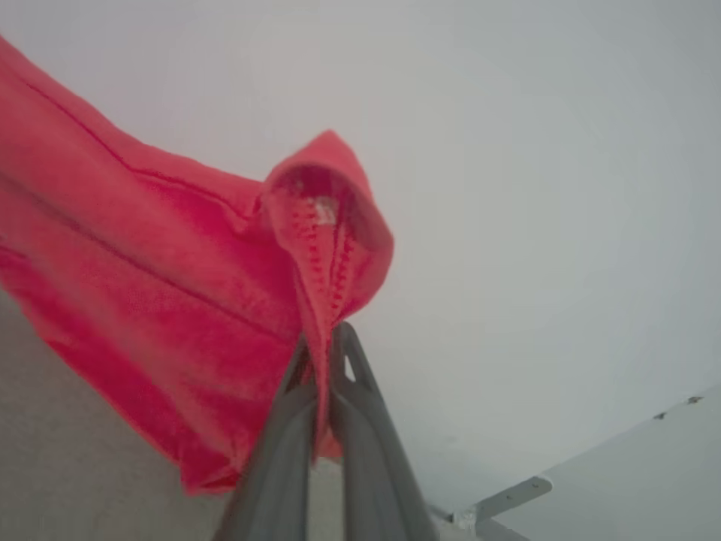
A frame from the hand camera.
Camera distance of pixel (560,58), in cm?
Approximately 23.7 cm
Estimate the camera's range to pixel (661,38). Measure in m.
Approximately 0.241 m
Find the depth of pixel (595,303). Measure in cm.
Approximately 32.6 cm
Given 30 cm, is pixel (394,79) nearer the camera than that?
Yes
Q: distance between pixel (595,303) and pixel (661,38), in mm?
Approximately 192 mm
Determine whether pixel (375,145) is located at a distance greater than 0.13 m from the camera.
Yes
